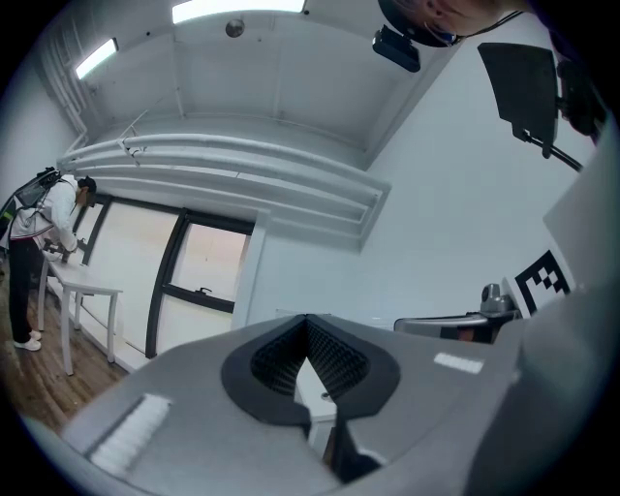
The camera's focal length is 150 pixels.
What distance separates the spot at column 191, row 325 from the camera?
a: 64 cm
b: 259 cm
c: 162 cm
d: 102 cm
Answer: d
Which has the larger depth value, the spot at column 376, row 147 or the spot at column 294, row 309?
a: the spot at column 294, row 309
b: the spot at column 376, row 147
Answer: b
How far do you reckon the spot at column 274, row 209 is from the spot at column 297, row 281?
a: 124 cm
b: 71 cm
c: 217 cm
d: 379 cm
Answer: b
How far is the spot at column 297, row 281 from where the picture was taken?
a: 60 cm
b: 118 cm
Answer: b
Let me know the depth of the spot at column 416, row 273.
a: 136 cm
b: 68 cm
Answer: b
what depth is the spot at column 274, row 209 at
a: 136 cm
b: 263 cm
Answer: a
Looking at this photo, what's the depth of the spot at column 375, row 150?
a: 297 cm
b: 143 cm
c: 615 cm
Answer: b
